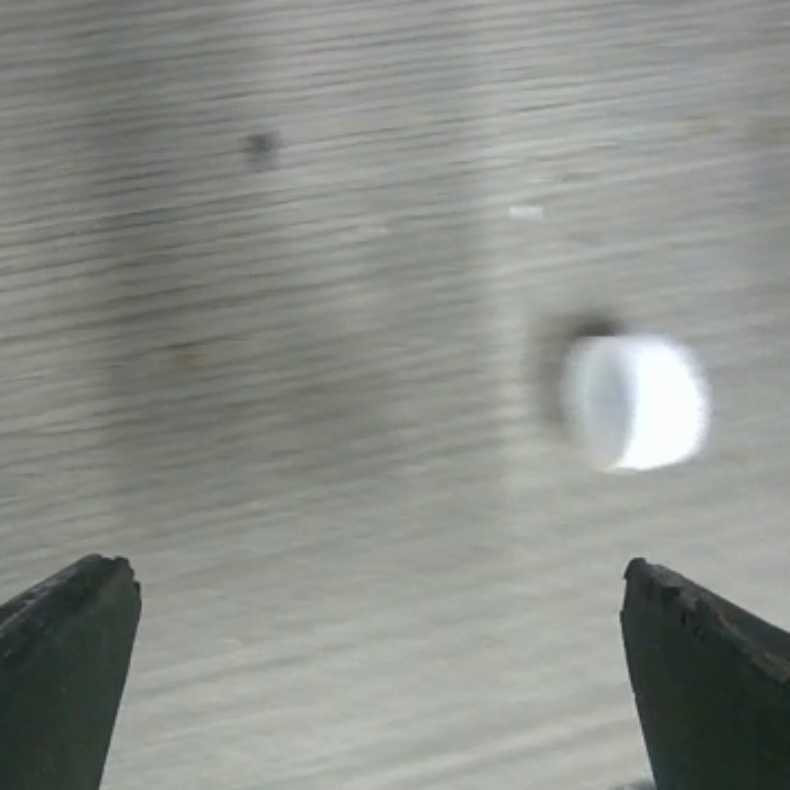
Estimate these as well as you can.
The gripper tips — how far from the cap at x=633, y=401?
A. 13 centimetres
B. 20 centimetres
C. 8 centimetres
C
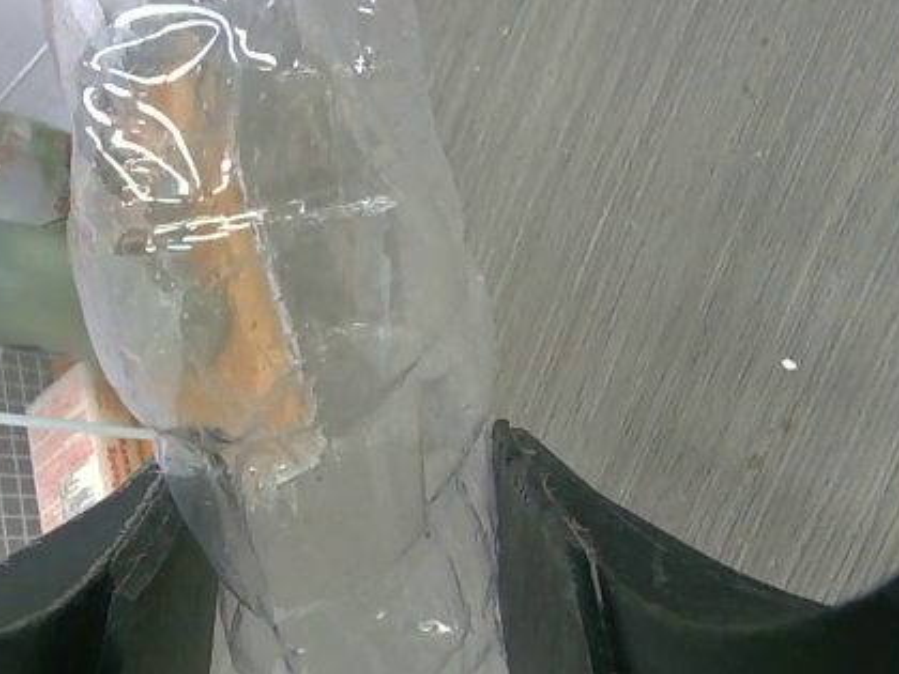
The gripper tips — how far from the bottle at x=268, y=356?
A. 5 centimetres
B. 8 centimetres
A
